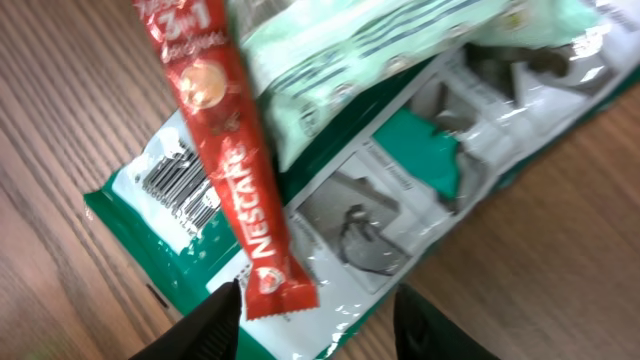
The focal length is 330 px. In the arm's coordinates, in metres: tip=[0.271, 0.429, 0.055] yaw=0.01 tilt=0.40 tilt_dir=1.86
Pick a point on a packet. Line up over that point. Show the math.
Packet: pixel (185, 24)
Where the gripper would land: (329, 254)
Gap right in the picture ~ -0.049 m
Gap up in the picture ~ 0.088 m
Picture right, in the arm's axes = (cos(yaw), sin(yaw)) = (cos(0.01), sin(0.01)) = (1.000, 0.010)
Picture up, in the arm's axes = (-sin(yaw), cos(yaw)) = (-0.010, 1.000)
Move = gap right * picture right + gap up * picture up = -0.049 * (1.000, 0.010) + 0.088 * (-0.010, 1.000) = (-0.050, 0.088) m
Goal = tip + move = (0.271, 0.429) + (-0.050, 0.088) = (0.221, 0.517) m
Length of the move = sqrt((-0.050)**2 + 0.088**2) = 0.101 m
Lined up before the move (within 0.02 m)? 0.101 >= 0.02, so no
